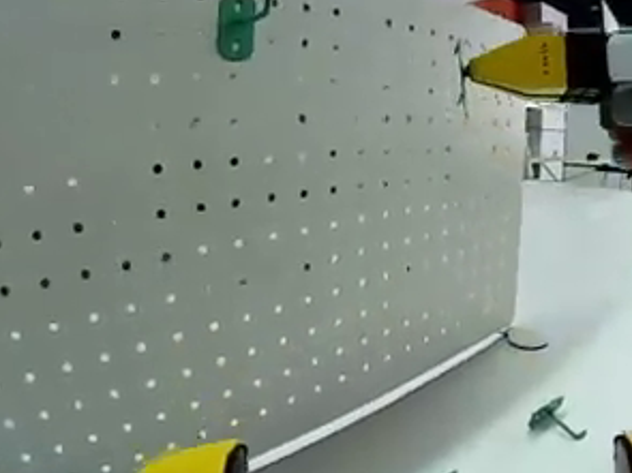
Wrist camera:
In this photo, of the point at x=215, y=373 and the point at x=560, y=379, the one closer to the camera is the point at x=215, y=373.
In camera coordinates, the table at pixel x=592, y=418 has a depth of 12.9 in.
The table at pixel x=592, y=418 lies at a distance from the point at x=67, y=290 of about 16.5 in.
